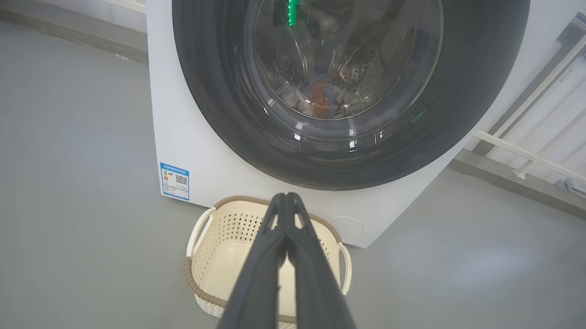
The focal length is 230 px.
The spot at pixel x=68, y=92 is further than the spot at pixel x=380, y=203 by how much? Give it in centimeters. Just the number.
18.1
Guess how far the basket at x=219, y=256 is from the lens. Give it in centimeters. Just the number.
50.9
Who's farther from the camera here, the spot at pixel x=529, y=161 or the spot at pixel x=344, y=252?
spot at pixel x=529, y=161
